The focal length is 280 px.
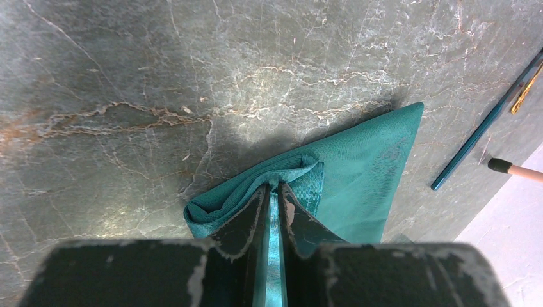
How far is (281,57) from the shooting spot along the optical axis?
11.3cm

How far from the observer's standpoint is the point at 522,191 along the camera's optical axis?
63.1cm

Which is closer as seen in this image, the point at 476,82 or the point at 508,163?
the point at 476,82

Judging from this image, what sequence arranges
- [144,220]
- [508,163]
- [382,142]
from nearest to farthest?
[144,220]
[382,142]
[508,163]

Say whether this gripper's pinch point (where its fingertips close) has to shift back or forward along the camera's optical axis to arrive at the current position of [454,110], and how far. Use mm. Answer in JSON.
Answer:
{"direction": "forward", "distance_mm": 91}

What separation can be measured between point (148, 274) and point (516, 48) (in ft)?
1.058

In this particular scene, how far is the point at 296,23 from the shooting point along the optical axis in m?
0.108

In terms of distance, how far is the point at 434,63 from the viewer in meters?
0.180

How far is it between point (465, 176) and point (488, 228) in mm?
401

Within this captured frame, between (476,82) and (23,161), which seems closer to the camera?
(23,161)

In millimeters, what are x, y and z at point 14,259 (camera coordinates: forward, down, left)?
(99, 38, 95)

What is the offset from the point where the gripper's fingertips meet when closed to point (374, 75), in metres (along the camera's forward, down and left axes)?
(0.004, -0.062, -0.057)

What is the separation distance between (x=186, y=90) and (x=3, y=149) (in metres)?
0.055

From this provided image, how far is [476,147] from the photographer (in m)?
0.342

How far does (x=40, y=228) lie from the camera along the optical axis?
3.85 inches

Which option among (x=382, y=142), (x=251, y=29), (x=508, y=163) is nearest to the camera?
(x=251, y=29)

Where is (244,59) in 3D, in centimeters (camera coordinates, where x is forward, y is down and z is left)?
(10.5, -3.6, 1.2)

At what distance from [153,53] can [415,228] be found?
0.421m

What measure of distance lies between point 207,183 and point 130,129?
45 millimetres

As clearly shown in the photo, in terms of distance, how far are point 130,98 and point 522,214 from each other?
82.9 cm

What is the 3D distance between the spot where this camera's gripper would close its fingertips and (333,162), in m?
0.042

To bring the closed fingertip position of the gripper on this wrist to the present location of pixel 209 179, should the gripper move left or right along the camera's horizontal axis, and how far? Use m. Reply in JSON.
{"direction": "left", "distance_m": 0.029}

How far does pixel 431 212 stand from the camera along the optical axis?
0.398 m

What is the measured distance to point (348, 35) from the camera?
0.126m

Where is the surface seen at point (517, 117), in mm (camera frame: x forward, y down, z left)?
(372, -51, -329)

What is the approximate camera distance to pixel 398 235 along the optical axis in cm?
37.2

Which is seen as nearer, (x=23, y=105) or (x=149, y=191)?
(x=23, y=105)
